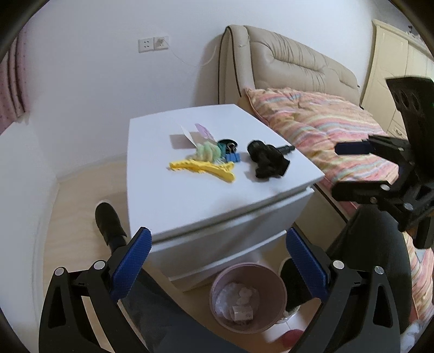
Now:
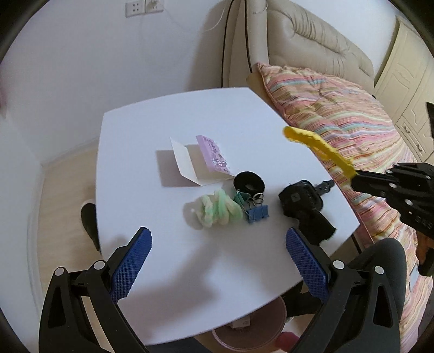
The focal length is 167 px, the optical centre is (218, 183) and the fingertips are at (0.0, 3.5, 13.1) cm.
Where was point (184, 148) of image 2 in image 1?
[188, 132]
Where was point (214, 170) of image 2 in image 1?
[206, 137]
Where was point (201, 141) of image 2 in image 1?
[198, 126]
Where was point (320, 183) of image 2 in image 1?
[282, 146]
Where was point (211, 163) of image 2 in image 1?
[204, 135]
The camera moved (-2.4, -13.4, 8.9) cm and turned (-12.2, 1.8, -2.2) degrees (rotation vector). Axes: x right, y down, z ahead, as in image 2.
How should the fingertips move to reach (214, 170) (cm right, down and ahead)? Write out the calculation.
Same point in image 1: (206, 137)
Lens distortion: small
Corrected for the turn = (206, 137) rotated by (12.2, -1.8, 2.2) degrees = (202, 95)
Disparity in y = 95 - 170 = -75 px
Pixels from centre = 95 - 183 = -88 px
Depth = (focal length * move down - pixels from centre * move ahead) / disparity = (167 * (-13.4) - (-88) * 8.9) / (-75) = (-2237.8 - (-783.2)) / (-75) = -1454.6 / (-75) = 19.4 cm
Right of the camera = (x - centre x) * depth / focal length = (214 - 218) * 19.4 / 167 = -0.5 cm
Down from the camera = (y - centre y) * depth / focal length = (170 - 183) * 19.4 / 167 = -1.5 cm
Offset = (right, down, depth) - fingertips = (-0.5, -1.5, 19.4) - (0.0, 3.5, 13.1) = (-0.5, -5.0, 6.3) cm
Between the fingers? no
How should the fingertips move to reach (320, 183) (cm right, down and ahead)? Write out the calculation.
Same point in image 1: (282, 146)
Lens distortion: noticeable, but triangulation still works here
Corrected for the turn = (282, 146) rotated by (12.2, -1.8, 2.2) degrees = (283, 110)
Disparity in y = 110 - 183 = -73 px
Pixels from centre = 110 - 183 = -73 px
Depth = (focal length * move down - pixels from centre * move ahead) / disparity = (167 * (-13.4) - (-73) * 8.9) / (-73) = (-2237.8 - (-649.7)) / (-73) = -1588.1 / (-73) = 21.8 cm
Right of the camera ≈ 15.2 cm
Down from the camera ≈ -0.1 cm
Offset = (right, down, depth) - fingertips = (15.2, -0.1, 21.8) - (0.0, 3.5, 13.1) = (15.2, -3.6, 8.7) cm
Between the fingers? no
